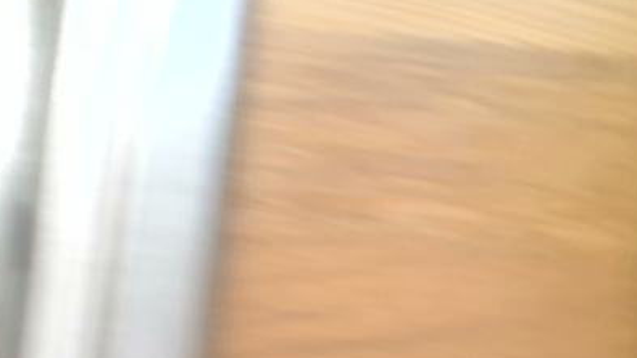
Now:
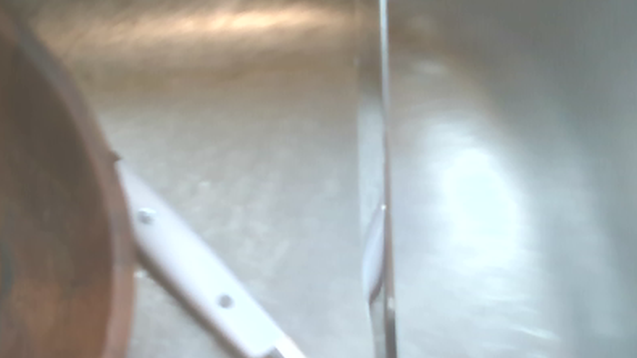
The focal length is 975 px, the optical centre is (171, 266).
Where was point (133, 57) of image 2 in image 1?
out of view
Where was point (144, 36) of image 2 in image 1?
out of view
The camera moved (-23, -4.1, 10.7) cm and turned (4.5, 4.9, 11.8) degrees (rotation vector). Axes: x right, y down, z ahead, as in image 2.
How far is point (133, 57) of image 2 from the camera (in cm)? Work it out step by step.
In image 1: out of view, so can't triangulate
Estimated depth ≈ 30.8 cm
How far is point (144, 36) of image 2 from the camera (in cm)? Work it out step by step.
In image 1: out of view, so can't triangulate
Estimated depth ≈ 30.7 cm
